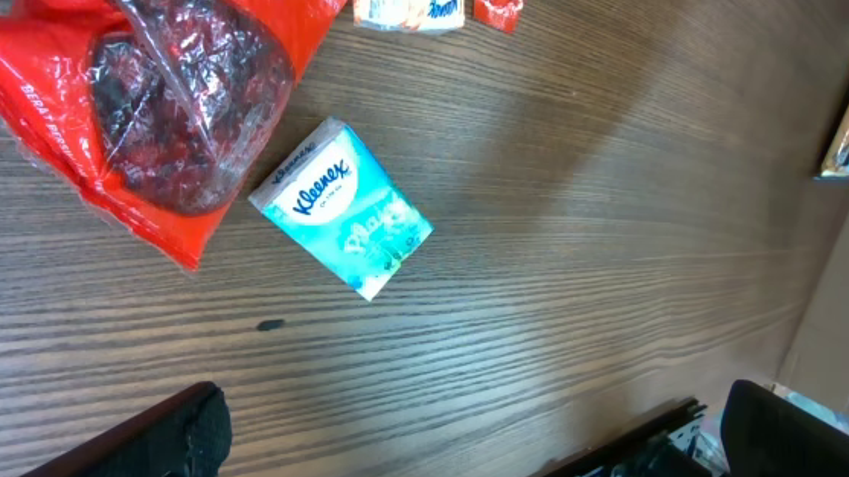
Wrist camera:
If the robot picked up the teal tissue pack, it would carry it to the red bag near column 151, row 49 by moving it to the left in the frame.
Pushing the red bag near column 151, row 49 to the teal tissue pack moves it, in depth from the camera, farther
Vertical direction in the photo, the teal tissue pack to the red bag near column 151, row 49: up.
